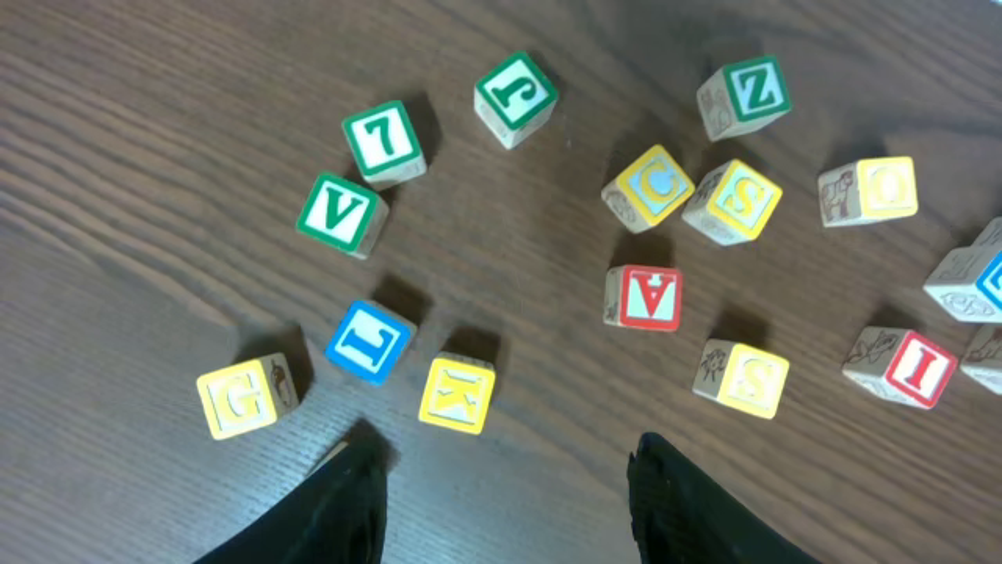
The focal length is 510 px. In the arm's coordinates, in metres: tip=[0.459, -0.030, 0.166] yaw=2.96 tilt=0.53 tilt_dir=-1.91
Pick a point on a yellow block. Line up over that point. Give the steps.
Yellow block: at (461, 376)
Spot straight below the gripper: (474, 375)
Offset right in the image ≈ -0.006 m
Offset up in the image ≈ 0.000 m
Image right, in the arm's axes = (cos(yaw), sin(yaw)) = (cos(2.96), sin(2.96)) = (-0.984, 0.181)
Image up, in the arm's axes = (-sin(yaw), cos(yaw)) = (-0.181, -0.984)
Move = offset right × image right + offset up × image up = -0.006 × (-0.984, 0.181) + 0.000 × (-0.181, -0.984) = (0.006, -0.001) m
New position = tip + move = (0.459, -0.030) + (0.006, -0.001) = (0.465, -0.031) m
Length of the move = √(0.006² + (-0.001)²) = 0.006 m
Lined up before the move (within 0.02 m)? 0.006 < 0.02, so yes
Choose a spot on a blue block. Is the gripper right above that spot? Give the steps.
Blue block: at (370, 342)
Spot straight below the gripper: (474, 375)
Offset right in the image ≈ -0.049 m
Offset up in the image ≈ 0.015 m
Image right, in the arm's axes = (cos(yaw), sin(yaw)) = (cos(2.96), sin(2.96)) = (-0.984, 0.181)
Image up, in the arm's axes = (-sin(yaw), cos(yaw)) = (-0.181, -0.984)
Move = offset right × image right + offset up × image up = -0.049 × (-0.984, 0.181) + 0.015 × (-0.181, -0.984) = (0.046, -0.024) m
New position = tip + move = (0.459, -0.030) + (0.046, -0.024) = (0.505, -0.054) m
Length of the move = √(0.046² + (-0.024)²) = 0.052 m
Lined up (within 0.02 m)? 0.052 ≥ 0.02, so no
